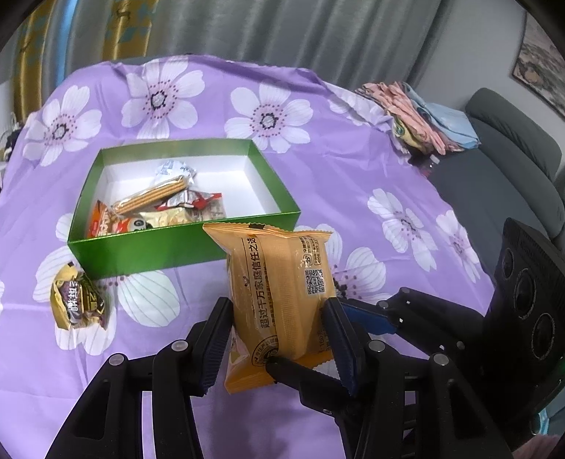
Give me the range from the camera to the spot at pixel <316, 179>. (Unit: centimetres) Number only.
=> 46.0
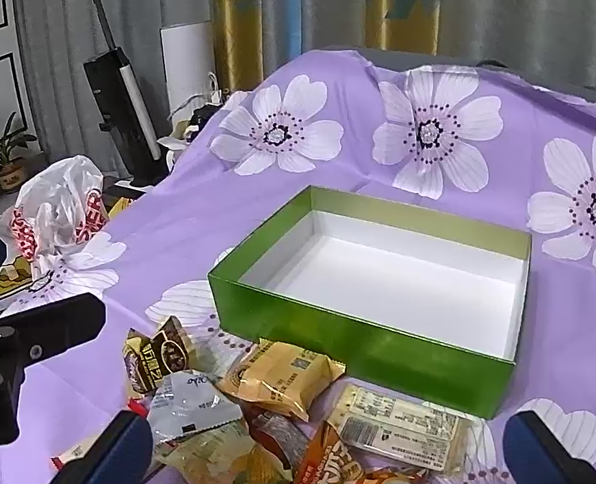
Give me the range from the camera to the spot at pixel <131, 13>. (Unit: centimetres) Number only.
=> 135.6
